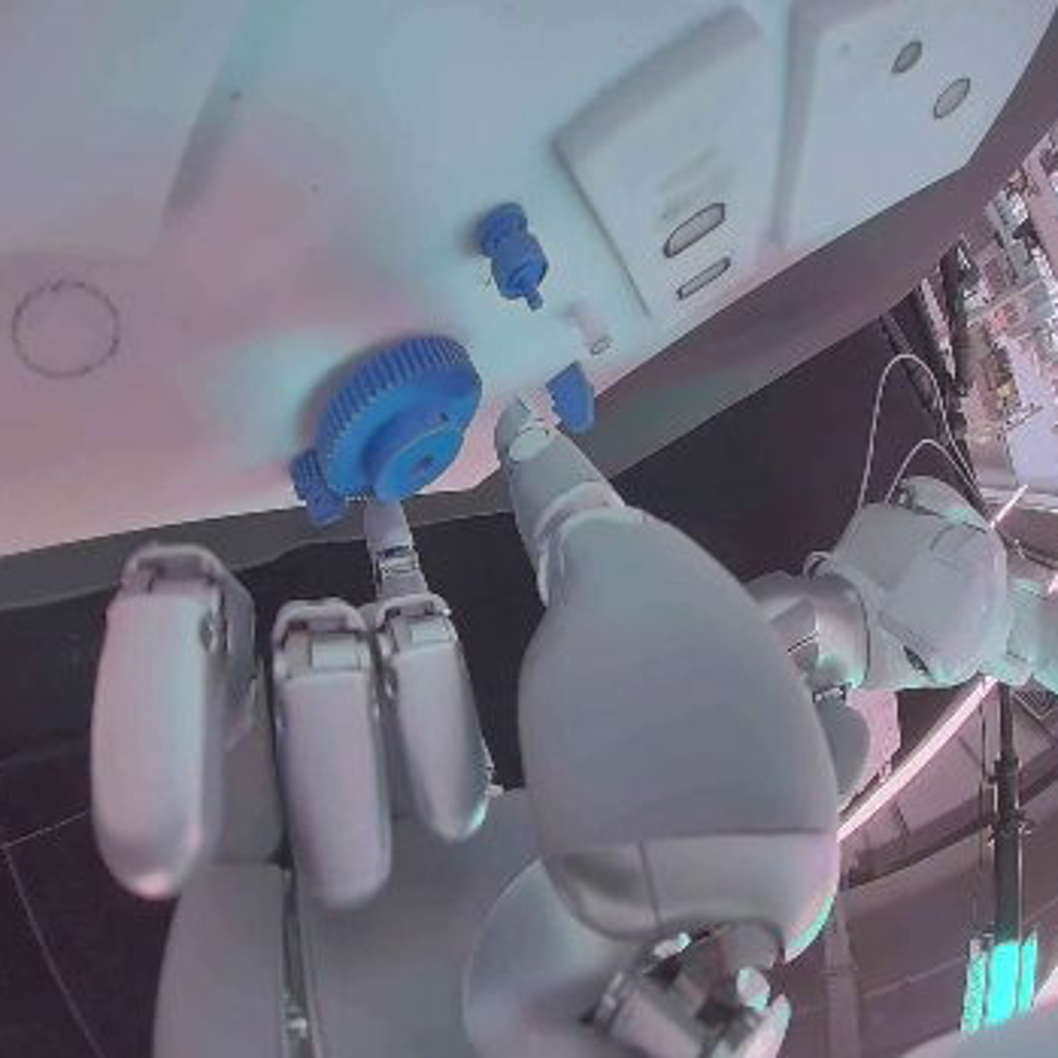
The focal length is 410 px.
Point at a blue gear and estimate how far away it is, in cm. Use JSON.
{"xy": [398, 422], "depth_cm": 12.4}
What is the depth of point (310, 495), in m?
0.143
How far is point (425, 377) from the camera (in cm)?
11.9
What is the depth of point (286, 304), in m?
0.081
